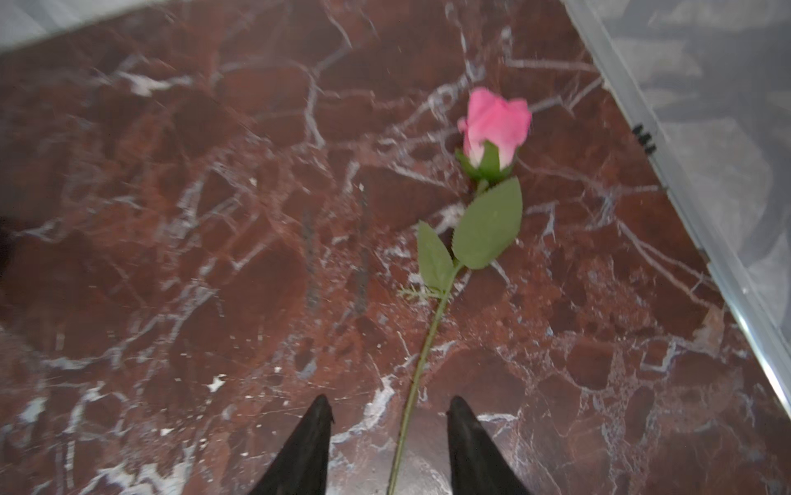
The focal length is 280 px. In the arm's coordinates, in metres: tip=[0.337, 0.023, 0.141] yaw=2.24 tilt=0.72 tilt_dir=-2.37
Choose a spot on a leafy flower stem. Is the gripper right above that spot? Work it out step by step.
Leafy flower stem: at (449, 289)
Going straight down, the gripper lands at: (396, 360)
Error right in the picture ≈ 0.043 m
Error up in the picture ≈ 0.051 m
Picture right, in the arm's axes = (cos(yaw), sin(yaw)) = (cos(2.24), sin(2.24)) = (-0.620, 0.784)
Picture up, in the arm's axes = (-sin(yaw), cos(yaw)) = (-0.784, -0.620)
Move = error right * picture right + error up * picture up = 0.043 * (-0.620, 0.784) + 0.051 * (-0.784, -0.620) = (-0.067, 0.002) m
Goal = tip + move = (0.337, 0.023) + (-0.067, 0.002) = (0.270, 0.025) m
Distance to move = sqrt((-0.067)^2 + 0.002^2) = 0.067 m
Lined up (within 0.02 m)? 0.067 >= 0.02, so no
